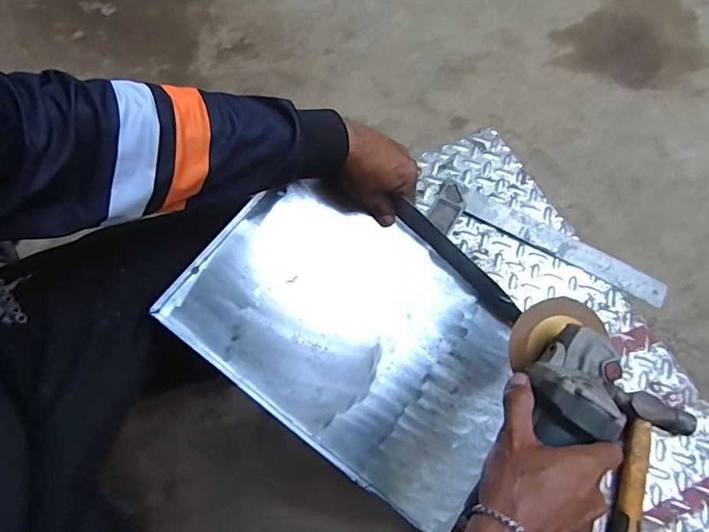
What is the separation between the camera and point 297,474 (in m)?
0.861

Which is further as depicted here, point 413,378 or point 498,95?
point 498,95

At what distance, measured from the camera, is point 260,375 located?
51.1 centimetres

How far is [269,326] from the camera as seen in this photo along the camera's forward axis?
519mm

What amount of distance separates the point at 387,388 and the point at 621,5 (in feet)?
4.799

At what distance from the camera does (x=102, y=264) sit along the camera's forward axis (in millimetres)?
462

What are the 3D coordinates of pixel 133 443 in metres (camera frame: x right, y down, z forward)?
(-0.407, 0.326, 0.853)

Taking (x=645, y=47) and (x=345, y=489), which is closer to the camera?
(x=345, y=489)

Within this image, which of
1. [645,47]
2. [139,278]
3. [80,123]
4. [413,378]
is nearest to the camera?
[80,123]

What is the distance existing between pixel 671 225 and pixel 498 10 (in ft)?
2.535

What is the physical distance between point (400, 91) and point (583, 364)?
99.3 cm

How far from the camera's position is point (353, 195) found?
0.507m

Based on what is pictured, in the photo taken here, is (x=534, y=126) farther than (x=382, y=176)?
Yes

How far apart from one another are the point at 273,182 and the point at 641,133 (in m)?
1.144

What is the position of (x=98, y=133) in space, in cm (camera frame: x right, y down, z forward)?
(-18.1, -9.3, 32.2)

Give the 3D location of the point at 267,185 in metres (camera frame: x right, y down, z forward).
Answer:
(-0.082, -0.074, 0.432)

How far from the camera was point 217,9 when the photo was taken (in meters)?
1.362

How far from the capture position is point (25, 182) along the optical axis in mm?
286

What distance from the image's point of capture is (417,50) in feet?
4.344

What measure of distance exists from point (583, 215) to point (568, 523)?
88.5 cm

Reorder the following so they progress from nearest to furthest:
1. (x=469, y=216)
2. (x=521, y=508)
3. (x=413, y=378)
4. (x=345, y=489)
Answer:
(x=521, y=508) → (x=413, y=378) → (x=469, y=216) → (x=345, y=489)

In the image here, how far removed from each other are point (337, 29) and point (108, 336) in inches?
45.84

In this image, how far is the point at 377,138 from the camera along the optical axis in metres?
0.468
